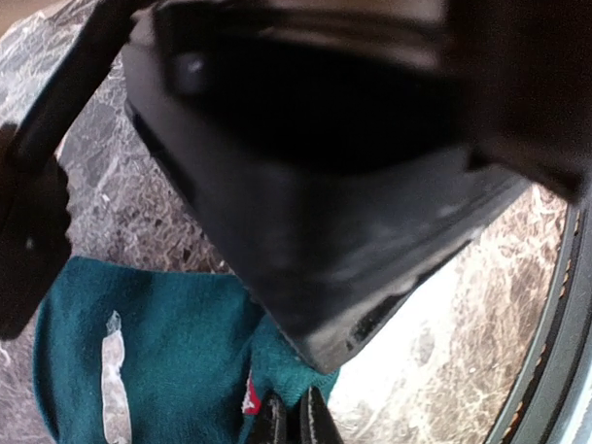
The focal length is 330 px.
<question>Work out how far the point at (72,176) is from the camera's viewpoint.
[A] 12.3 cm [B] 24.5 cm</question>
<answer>A</answer>
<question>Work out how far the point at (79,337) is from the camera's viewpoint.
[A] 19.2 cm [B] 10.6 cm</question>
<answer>B</answer>
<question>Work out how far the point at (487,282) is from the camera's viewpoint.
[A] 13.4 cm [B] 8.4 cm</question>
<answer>A</answer>
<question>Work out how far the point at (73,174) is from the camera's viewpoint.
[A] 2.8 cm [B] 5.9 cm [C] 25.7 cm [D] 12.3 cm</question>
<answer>D</answer>
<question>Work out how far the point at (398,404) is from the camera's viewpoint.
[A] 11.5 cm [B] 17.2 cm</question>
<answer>A</answer>
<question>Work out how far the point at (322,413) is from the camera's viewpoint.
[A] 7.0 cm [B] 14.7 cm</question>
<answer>A</answer>
